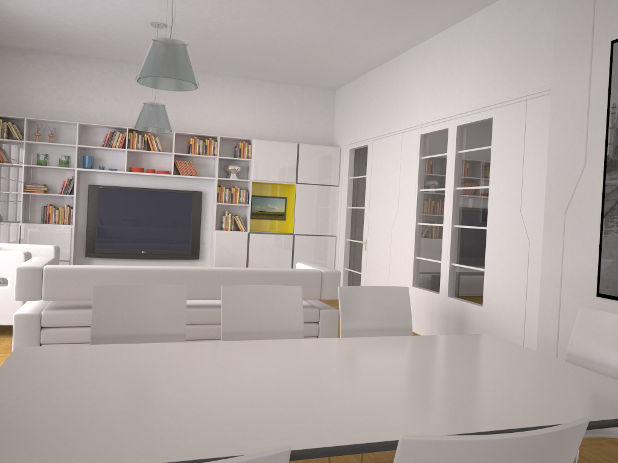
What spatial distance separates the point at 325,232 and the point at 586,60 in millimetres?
5386

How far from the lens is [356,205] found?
8.82 metres

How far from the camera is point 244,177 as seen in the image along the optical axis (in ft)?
28.4

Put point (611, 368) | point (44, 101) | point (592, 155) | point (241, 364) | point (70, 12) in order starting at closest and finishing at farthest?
point (241, 364) → point (611, 368) → point (592, 155) → point (70, 12) → point (44, 101)

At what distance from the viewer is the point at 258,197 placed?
345 inches

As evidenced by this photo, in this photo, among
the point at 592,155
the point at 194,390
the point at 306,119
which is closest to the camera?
the point at 194,390

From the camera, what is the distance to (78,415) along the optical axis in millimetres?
1585

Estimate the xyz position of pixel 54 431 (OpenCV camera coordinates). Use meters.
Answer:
(-0.70, 0.58, 1.47)

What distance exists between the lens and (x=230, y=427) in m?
1.56

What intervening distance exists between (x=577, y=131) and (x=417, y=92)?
112 inches

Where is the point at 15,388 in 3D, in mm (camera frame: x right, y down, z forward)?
(-979, 562, 1784)

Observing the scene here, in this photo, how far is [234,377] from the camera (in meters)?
2.02

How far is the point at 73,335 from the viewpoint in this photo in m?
4.13

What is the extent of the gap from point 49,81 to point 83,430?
7.54 meters

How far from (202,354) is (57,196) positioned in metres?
6.42

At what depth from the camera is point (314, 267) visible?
5.03m

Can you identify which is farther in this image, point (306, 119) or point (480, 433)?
point (306, 119)

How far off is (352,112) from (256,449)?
7471 mm

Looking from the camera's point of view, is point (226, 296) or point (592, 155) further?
point (592, 155)

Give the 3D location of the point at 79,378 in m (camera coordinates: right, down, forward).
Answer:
(-0.82, 0.57, 1.92)

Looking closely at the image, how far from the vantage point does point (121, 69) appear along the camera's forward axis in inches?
319

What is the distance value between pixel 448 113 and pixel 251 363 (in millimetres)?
4461

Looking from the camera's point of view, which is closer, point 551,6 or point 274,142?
point 551,6
